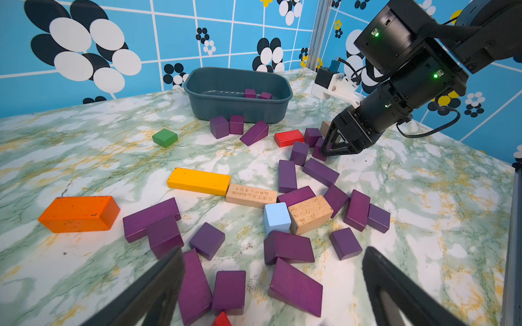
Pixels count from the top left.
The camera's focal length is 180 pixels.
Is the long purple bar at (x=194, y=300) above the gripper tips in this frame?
No.
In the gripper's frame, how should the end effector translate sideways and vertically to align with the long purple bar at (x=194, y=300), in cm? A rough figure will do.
The in-plane displacement from the gripper axis to the long purple bar at (x=194, y=300) amounts to 7 cm left and 12 cm down.
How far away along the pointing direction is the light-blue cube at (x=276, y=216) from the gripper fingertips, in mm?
About 116 mm along the axis.
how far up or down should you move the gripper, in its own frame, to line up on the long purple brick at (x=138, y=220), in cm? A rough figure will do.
Go 8 cm down.
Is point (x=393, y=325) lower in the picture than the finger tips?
Yes.
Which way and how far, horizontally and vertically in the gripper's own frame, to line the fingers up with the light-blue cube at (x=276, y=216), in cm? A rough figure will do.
Move the gripper 1 cm right and 9 cm down.
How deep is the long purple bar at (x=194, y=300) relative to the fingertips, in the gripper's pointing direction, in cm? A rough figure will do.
Roughly 4 cm.
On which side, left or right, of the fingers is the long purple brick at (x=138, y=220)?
Hmm, left.
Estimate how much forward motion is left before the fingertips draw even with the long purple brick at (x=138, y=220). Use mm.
Approximately 105 mm.
